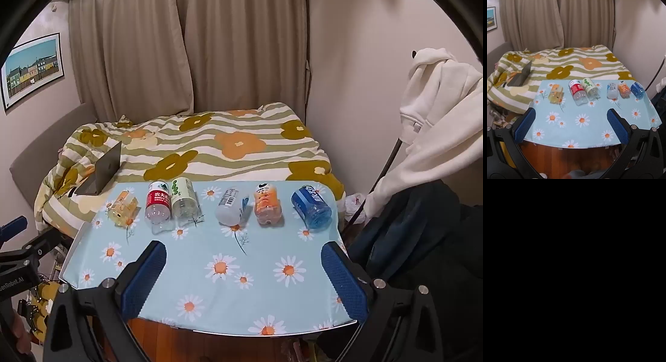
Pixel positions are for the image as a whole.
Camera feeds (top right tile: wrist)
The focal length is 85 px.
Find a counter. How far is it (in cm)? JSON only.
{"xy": [586, 131], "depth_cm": 31.0}
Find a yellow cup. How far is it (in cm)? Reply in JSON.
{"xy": [556, 95], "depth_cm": 39.2}
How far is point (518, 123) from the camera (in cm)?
6.9
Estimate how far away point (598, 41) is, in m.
1.532
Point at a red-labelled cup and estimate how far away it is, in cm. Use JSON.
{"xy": [577, 91], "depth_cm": 39.7}
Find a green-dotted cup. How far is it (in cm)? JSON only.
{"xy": [590, 89], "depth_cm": 40.6}
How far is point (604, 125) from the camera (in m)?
0.318
